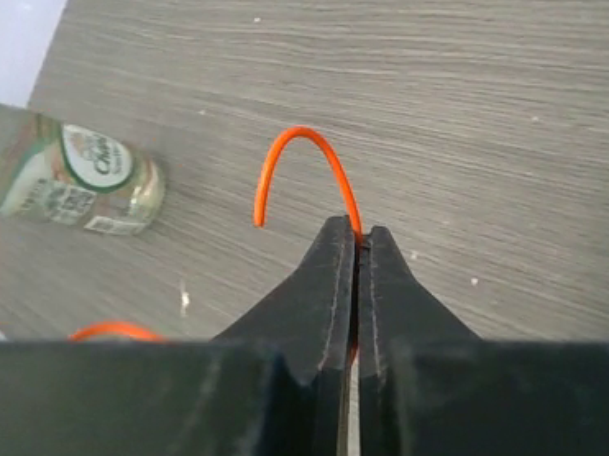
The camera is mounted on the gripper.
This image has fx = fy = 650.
Please tell me the depth of point (166, 86) as seen from the camera. A rough figure will do.
=> 19 inches.
Do you think point (97, 69) or point (406, 141) is closer to the camera?
=> Point (406, 141).
Tell me the distance from the viewpoint to point (176, 315). A rough figure will do.
=> 16 inches.
When you look at this photo, can you tell me which of the two, point (222, 31) or point (539, 181), is positioned farther away from the camera that took it?
=> Point (222, 31).
Depth of point (419, 35) from the viewer? A rough figure will do.
=> 13 inches.
Judging from the image, how far is point (539, 181) from point (97, 69)? A rough figure will do.
=> 16 inches.
